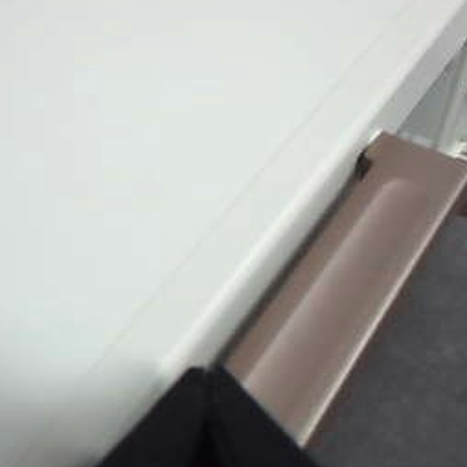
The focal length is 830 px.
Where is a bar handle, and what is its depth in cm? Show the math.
Position in the image: (348, 284)
Edges: (307, 249), (391, 306)
Apparent size = √((391 - 307)² + (306 - 249)²) = 102 px
Real size ≈ 2.3 cm
Depth = focal length × real size / apparent size = 830 × 2.3 / 102 = 18.7 cm
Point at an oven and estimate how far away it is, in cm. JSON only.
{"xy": [65, 116], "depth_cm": 20.3}
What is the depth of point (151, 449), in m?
0.101
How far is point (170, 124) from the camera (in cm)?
20.3
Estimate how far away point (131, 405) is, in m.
0.152
